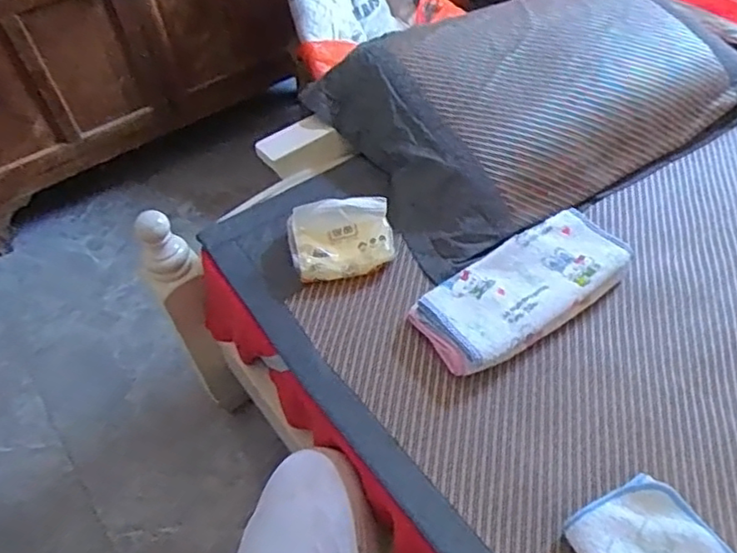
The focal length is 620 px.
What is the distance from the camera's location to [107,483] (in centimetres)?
114.7

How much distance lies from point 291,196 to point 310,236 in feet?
0.43

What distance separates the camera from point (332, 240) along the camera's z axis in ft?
2.61

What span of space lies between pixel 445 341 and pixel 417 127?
31.4cm

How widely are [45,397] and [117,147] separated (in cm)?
59.7

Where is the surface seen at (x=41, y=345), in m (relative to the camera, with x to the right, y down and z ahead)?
(-0.714, 0.150, 1.406)

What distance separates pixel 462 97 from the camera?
856 mm

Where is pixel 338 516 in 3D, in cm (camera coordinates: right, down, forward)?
(-2.9, 24.0, 62.6)

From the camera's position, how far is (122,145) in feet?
5.07

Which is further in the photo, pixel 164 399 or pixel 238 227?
pixel 164 399

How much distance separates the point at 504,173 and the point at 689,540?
1.546 feet

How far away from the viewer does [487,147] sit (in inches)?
32.63

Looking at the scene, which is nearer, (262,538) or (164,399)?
(262,538)

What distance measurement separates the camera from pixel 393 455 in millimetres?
641

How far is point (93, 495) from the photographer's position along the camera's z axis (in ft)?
3.70

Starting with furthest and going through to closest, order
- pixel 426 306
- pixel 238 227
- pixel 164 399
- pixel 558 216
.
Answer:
pixel 164 399
pixel 238 227
pixel 558 216
pixel 426 306

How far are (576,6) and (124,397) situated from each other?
3.606 feet

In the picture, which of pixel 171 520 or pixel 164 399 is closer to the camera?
pixel 171 520

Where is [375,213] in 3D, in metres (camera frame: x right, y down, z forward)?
(0.009, -0.080, 0.790)

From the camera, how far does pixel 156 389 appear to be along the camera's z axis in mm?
1267

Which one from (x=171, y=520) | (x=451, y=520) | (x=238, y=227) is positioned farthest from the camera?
(x=171, y=520)

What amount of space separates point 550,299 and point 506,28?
1.456ft

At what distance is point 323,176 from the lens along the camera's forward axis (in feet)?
3.04
